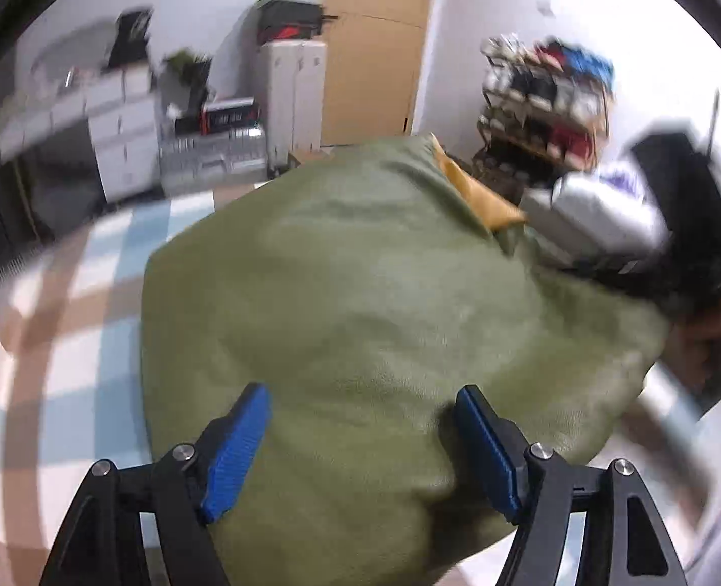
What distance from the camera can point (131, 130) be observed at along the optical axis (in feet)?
3.44

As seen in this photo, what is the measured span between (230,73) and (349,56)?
0.80 metres

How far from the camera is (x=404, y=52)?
1.80 metres

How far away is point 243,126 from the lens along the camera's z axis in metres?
1.20

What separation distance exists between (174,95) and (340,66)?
1097 mm

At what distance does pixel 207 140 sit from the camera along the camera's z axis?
113.7cm

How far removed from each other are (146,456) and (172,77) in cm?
184.7

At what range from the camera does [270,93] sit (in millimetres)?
1268

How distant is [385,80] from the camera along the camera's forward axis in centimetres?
191.9

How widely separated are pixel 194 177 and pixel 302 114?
642mm

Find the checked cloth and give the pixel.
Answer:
[73,315]

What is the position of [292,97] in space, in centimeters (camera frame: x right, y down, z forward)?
(-34.2, -99.4, 133.6)

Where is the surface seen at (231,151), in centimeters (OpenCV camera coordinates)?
(-57.7, -64.2, 122.1)

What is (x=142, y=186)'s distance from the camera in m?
1.26

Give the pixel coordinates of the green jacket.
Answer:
[362, 309]

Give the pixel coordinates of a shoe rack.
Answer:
[544,102]

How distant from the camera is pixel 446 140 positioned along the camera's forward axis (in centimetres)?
190.4
